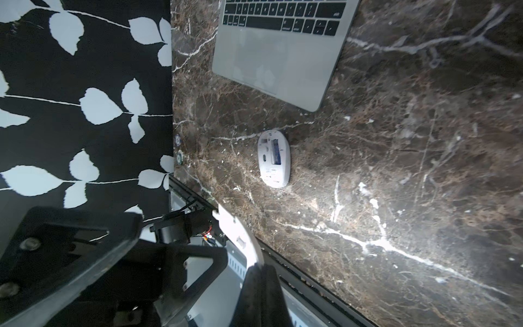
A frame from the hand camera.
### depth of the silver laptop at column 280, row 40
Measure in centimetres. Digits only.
30.5

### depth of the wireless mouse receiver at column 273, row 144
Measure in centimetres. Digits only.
31.5

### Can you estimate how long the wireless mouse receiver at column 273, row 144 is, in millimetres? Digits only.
94

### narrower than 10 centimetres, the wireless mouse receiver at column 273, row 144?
yes

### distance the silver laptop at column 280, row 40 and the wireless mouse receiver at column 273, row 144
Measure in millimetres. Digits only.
163

